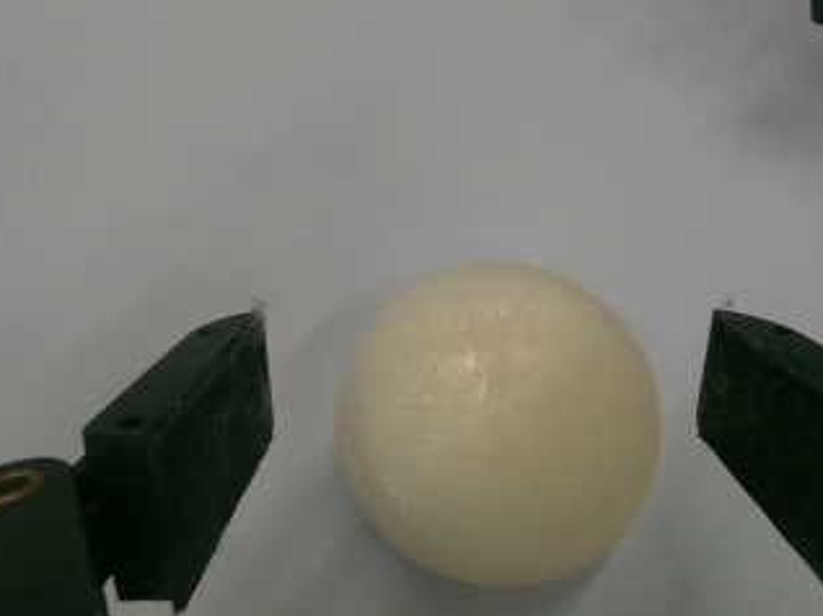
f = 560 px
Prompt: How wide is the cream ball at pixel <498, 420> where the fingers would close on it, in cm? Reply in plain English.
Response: 6.5 centimeters wide.

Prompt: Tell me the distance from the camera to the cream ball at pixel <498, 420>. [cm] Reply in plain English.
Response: I'd say 10.8 centimeters.

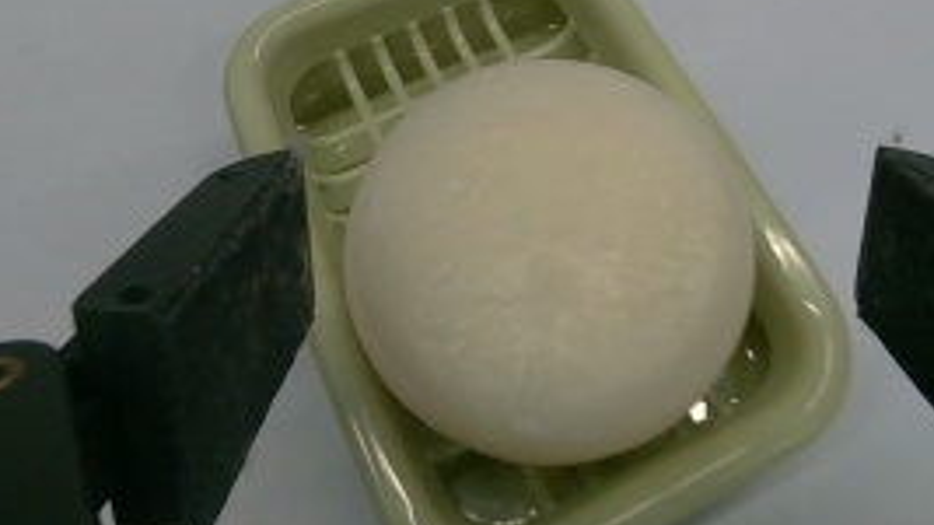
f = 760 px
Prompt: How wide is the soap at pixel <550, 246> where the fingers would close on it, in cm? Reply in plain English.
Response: 6.4 centimeters wide.

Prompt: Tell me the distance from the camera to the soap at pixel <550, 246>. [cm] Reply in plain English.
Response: I'd say 11.4 centimeters.

